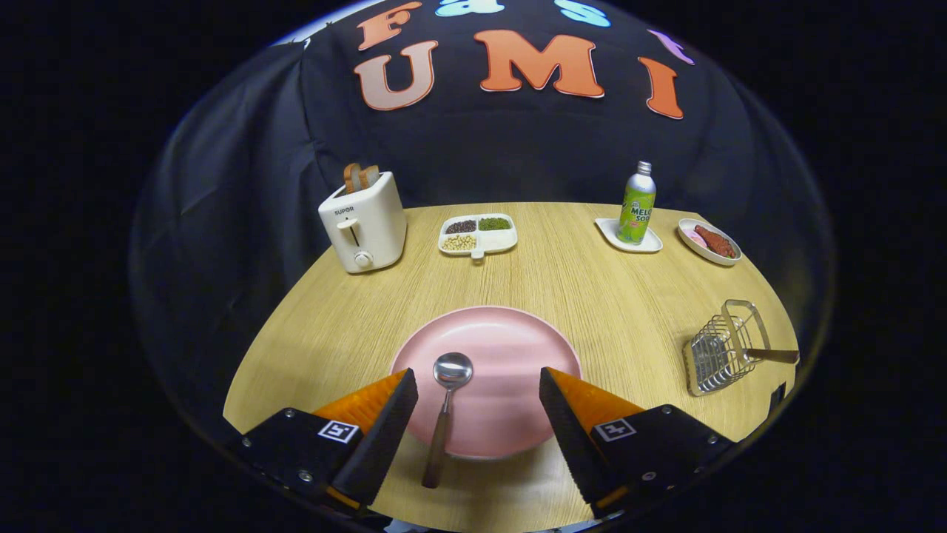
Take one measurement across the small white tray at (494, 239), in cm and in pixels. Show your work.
Actual size ~ 15.8 cm
Edges: (438, 239), (516, 233)
Apparent size = sqrt((516 - 438)**2 + (239 - 233)**2) = 78 px
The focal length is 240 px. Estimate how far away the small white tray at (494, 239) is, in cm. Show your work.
Depth = focal length * actual size / apparent size = 240 * 15.8 / 78 = 48.6 cm
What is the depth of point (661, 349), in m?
0.240
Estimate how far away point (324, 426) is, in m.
0.062
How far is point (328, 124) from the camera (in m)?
0.551
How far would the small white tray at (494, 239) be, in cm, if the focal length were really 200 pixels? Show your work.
Depth = focal length * actual size / apparent size = 200 * 15.8 / 78 = 40.5 cm
